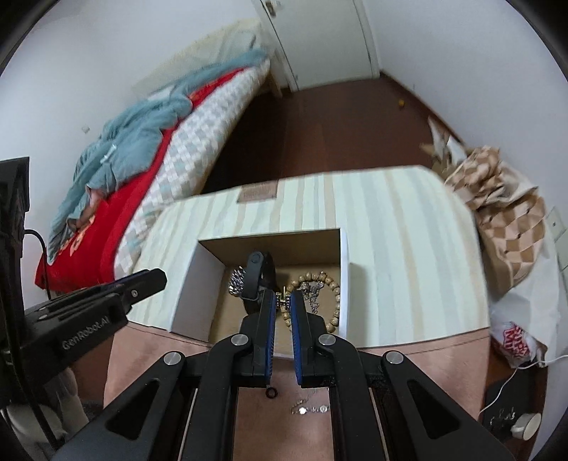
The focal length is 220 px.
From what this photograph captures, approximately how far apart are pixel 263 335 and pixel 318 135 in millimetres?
1380

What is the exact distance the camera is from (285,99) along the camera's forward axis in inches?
70.38

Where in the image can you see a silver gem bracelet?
[307, 410]

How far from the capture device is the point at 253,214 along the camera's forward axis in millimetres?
355

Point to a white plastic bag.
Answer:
(518, 340)

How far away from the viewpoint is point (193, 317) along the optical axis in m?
0.240

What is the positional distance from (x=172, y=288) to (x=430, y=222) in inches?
15.83

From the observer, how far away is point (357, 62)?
4.952ft

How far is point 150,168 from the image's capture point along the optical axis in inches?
22.04

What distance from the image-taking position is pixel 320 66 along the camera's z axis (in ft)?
5.288

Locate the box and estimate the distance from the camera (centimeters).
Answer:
(199, 284), 25.6 centimeters

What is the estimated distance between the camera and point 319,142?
1.199 m

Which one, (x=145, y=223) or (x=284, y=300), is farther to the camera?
(x=145, y=223)

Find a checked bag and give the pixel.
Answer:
[508,220]

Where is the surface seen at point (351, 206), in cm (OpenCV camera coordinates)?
(9.8, -4.9, 30.0)

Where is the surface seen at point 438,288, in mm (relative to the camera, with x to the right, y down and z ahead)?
(178, 54, 199)

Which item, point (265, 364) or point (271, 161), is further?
point (271, 161)

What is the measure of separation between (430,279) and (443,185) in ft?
0.490

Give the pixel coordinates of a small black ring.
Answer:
(271, 393)

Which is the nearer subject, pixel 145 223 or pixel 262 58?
pixel 145 223

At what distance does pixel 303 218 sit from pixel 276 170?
92.6 centimetres

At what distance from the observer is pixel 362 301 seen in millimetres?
226
